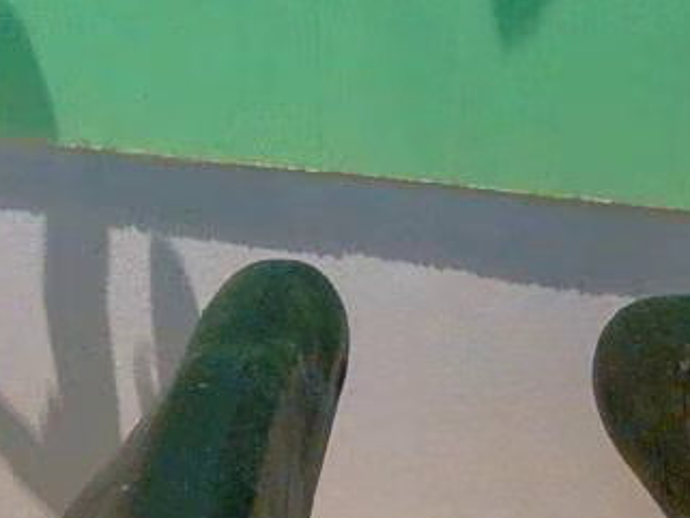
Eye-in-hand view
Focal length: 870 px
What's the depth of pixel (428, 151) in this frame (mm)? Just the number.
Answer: 271
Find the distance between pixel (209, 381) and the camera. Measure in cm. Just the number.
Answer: 7.3
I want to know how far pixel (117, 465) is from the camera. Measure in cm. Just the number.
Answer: 6.8
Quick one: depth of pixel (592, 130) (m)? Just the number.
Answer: 0.255
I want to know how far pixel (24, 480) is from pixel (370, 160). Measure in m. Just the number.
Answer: 0.293
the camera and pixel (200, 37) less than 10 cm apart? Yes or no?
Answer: no
